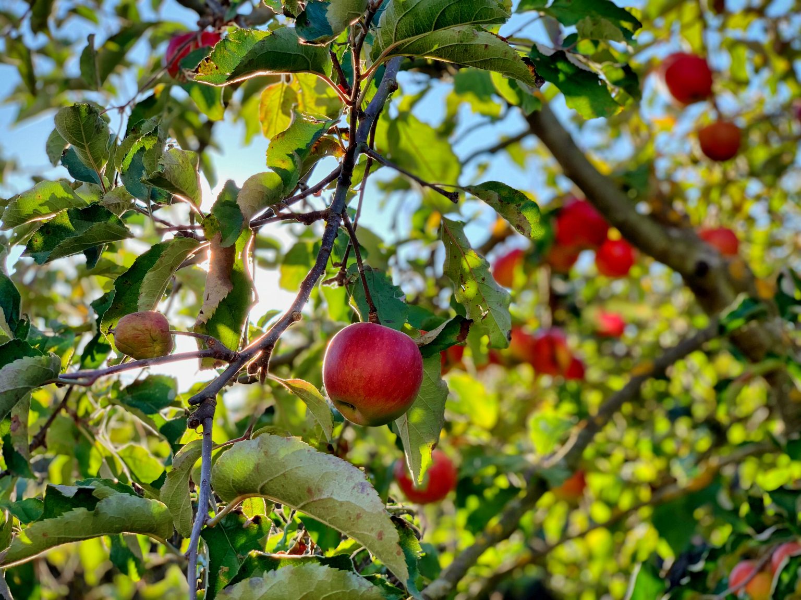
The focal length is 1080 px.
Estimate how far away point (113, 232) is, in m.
0.780
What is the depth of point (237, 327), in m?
0.764
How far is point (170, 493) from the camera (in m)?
0.732
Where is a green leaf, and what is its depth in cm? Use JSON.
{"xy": [311, 490], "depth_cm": 68.4}
